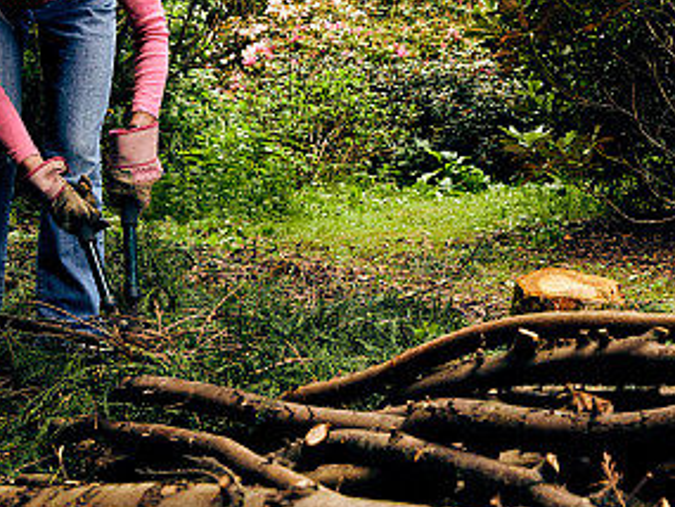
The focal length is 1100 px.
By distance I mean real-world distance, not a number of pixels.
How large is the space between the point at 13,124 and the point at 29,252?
209 centimetres

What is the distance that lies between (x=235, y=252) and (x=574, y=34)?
2.29 m

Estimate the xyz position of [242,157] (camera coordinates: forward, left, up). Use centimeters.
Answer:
(800, 68, 70)

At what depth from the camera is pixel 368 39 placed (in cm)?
1108

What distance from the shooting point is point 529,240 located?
21.1 ft

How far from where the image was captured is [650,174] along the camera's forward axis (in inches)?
247

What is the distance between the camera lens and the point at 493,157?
9842mm

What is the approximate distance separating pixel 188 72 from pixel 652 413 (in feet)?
22.1

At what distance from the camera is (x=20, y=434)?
9.56 feet

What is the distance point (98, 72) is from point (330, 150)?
6.17 metres

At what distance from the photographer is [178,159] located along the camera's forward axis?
25.3 ft

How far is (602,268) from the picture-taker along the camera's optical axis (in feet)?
18.3

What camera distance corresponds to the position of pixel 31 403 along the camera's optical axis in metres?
2.94

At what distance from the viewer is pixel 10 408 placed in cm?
317

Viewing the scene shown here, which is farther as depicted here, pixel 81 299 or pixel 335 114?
pixel 335 114

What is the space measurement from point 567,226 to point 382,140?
331 cm

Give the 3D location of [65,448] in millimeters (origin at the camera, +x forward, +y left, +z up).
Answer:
(2592, 614, -437)

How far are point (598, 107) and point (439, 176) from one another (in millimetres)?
3512

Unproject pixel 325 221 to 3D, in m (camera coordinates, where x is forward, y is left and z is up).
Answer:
(7.62, 0.07, 0.23)
